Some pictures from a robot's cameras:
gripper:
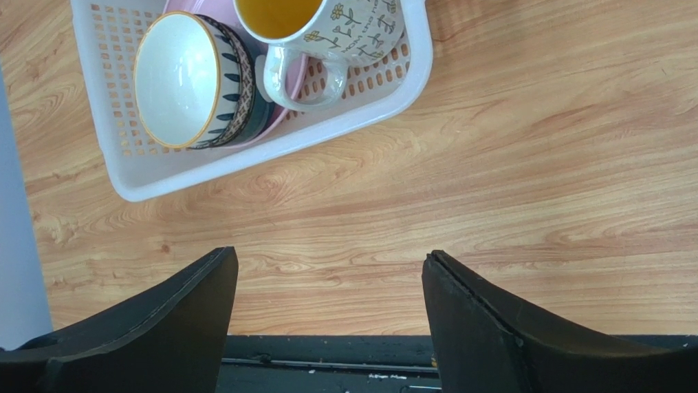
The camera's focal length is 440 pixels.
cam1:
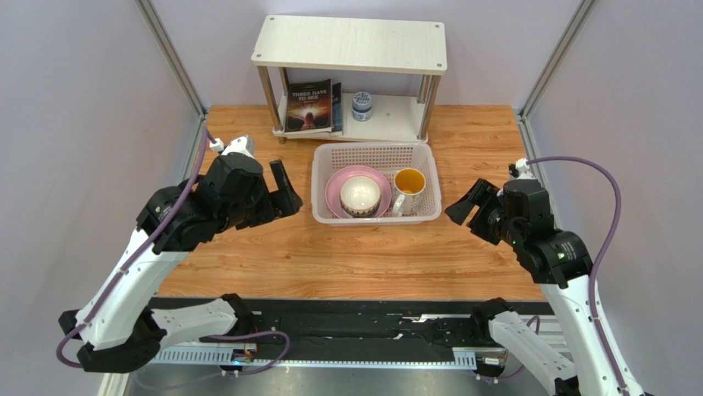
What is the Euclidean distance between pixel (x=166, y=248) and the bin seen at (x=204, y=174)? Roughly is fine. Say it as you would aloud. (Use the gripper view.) two hundred forty-six millimetres
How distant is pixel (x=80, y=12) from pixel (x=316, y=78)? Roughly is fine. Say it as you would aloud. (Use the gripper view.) two hundred fifty-eight millimetres
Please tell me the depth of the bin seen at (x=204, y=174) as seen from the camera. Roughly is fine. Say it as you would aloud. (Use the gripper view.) three hundred seventy-one millimetres
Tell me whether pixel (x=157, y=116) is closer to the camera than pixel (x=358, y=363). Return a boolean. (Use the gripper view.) true
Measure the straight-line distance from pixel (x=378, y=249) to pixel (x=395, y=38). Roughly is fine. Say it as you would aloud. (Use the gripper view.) one hundred eighty-six millimetres
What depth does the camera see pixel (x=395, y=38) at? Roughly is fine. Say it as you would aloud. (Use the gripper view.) three hundred sixty-six millimetres
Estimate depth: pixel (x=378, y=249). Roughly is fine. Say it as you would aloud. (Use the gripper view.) four hundred seventeen millimetres
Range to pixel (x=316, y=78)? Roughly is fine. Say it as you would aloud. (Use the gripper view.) four hundred twenty-seven millimetres
